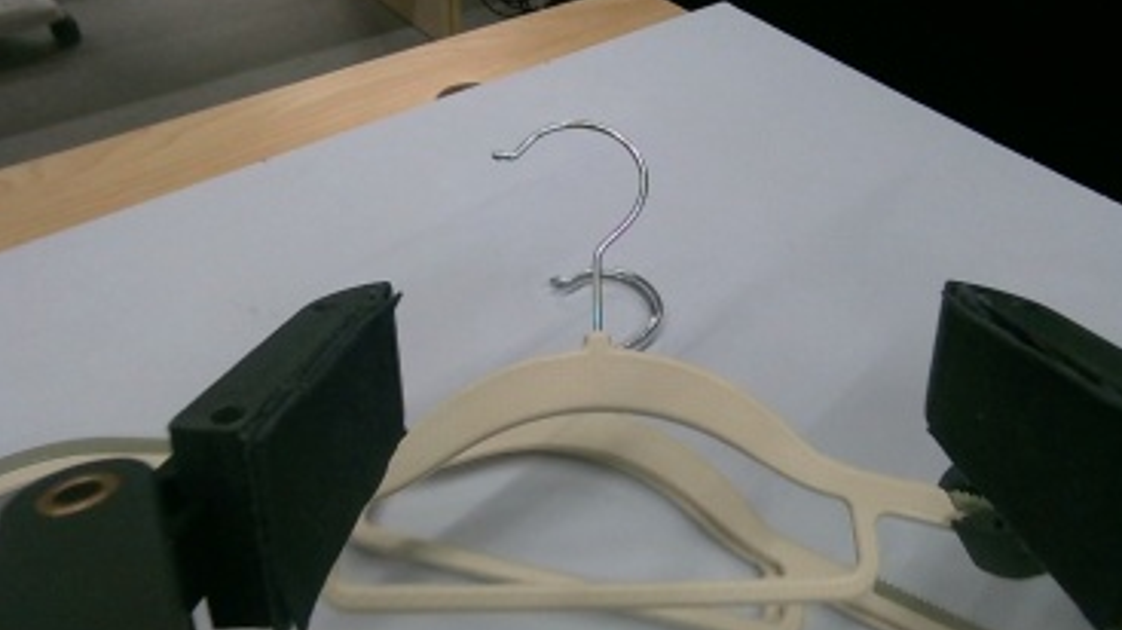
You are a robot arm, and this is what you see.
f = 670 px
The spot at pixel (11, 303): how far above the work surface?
About 0.000 m.
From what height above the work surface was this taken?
About 0.230 m.
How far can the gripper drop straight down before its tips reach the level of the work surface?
About 0.145 m.
